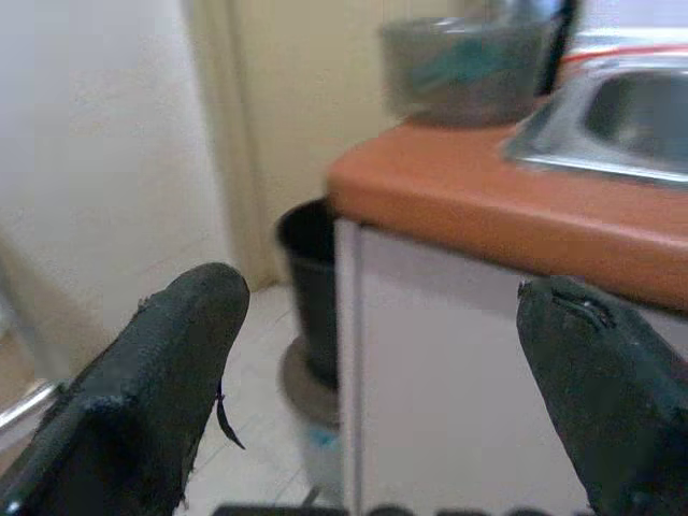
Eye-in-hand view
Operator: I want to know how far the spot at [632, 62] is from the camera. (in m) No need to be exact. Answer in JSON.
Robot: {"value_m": 0.56}
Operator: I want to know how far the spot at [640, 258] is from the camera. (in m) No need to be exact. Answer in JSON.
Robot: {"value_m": 0.22}
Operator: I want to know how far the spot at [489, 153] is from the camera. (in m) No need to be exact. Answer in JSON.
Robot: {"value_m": 0.32}
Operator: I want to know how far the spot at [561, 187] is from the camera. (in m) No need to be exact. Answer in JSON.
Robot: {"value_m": 0.26}
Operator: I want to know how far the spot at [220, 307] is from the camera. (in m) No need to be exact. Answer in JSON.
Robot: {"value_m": 0.09}
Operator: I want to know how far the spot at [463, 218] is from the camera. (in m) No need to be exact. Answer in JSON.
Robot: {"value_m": 0.26}
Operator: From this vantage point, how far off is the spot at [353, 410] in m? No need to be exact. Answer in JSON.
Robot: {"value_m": 0.46}
